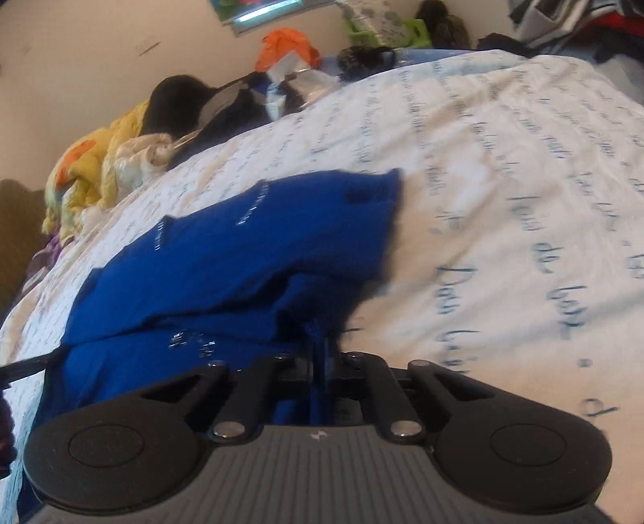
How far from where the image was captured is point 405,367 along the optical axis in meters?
0.134

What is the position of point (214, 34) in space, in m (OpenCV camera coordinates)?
(-0.728, -1.637, 1.495)

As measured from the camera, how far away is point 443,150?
247 millimetres

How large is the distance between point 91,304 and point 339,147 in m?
0.378

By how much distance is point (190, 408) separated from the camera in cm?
6.2

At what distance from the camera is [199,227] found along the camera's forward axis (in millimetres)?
332

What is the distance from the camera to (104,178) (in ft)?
2.383

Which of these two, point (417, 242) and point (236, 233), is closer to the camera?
point (417, 242)

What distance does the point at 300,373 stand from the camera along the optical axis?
9.3cm

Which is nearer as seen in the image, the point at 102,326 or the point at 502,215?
the point at 502,215

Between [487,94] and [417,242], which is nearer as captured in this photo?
[417,242]

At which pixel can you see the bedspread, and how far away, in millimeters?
(523, 201), 169 millimeters

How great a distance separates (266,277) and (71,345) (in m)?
0.306

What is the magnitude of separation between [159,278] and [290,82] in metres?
0.595

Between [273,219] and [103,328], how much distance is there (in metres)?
0.220

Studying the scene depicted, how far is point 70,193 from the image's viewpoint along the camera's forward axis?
28.22 inches

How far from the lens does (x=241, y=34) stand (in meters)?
1.556

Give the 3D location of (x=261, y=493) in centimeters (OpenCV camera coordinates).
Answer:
(-1.0, 3.6, 3.9)
